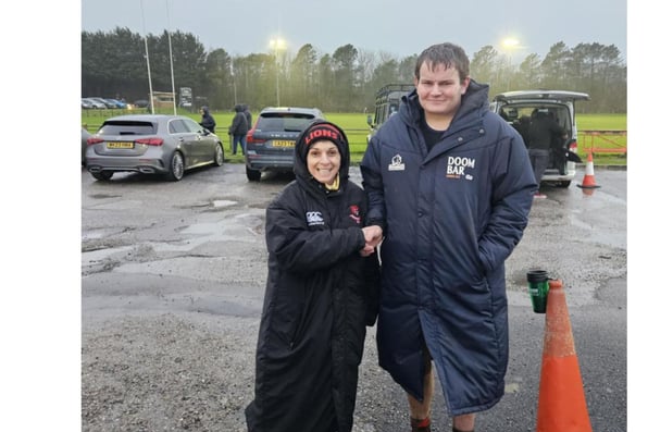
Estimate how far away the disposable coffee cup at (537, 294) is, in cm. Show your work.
Opposite edges: (538, 268), (538, 313)
Actual span ≈ 21.0 cm
Apparent span = 313 − 268 = 45 px
Focal length ≈ 500 px
Distance from the camera = focal length × actual span / apparent span = 500 × 21.0 / 45 = 233.3 cm
